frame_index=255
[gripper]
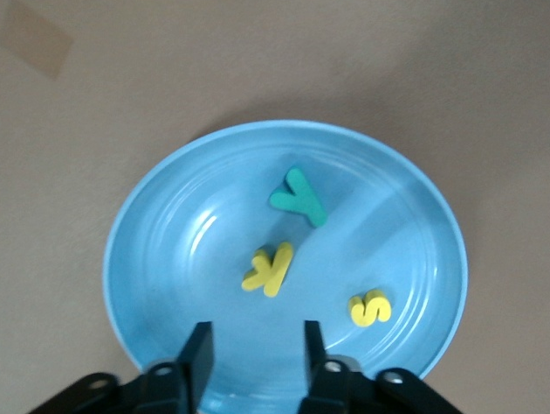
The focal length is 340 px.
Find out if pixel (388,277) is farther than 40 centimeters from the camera No
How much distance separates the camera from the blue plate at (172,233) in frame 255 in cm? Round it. Approx. 19 centimeters
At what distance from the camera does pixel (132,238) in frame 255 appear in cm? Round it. Approx. 18 centimeters
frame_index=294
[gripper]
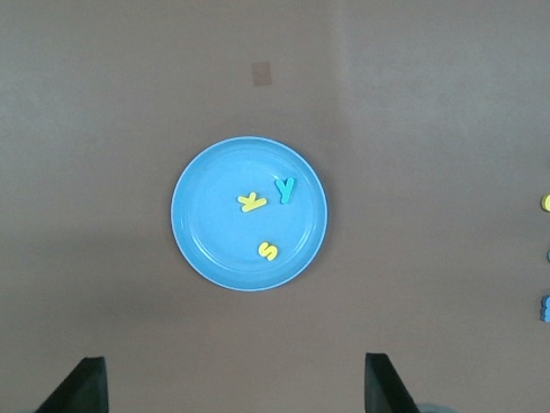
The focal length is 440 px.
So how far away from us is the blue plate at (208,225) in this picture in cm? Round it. Approx. 57 centimeters
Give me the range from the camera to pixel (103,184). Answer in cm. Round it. Approx. 57 centimeters
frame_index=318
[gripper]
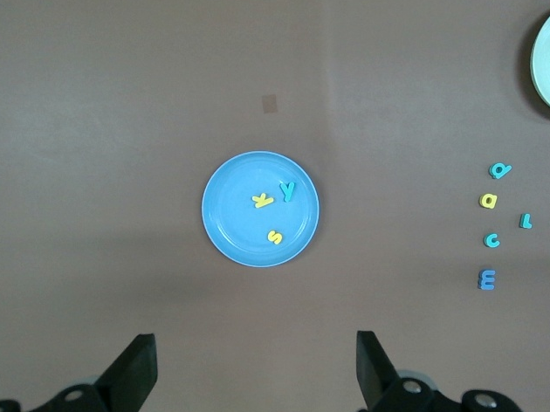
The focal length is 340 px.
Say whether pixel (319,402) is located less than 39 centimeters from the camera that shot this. No
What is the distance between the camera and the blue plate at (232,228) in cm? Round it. Approx. 60 centimeters
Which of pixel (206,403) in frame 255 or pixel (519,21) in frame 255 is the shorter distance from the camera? Pixel (519,21) in frame 255
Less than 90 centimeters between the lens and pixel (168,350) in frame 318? Yes
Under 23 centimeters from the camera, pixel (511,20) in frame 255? Yes
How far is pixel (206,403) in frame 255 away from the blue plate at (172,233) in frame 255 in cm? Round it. Approx. 11 centimeters
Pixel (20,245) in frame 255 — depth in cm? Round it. Approx. 20 centimeters
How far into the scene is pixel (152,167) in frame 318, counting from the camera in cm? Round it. Approx. 59 centimeters
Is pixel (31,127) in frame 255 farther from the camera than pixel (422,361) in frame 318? No
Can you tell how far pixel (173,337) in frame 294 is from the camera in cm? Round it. Approx. 60 centimeters
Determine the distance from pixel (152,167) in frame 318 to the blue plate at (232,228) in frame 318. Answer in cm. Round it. Approx. 17 centimeters
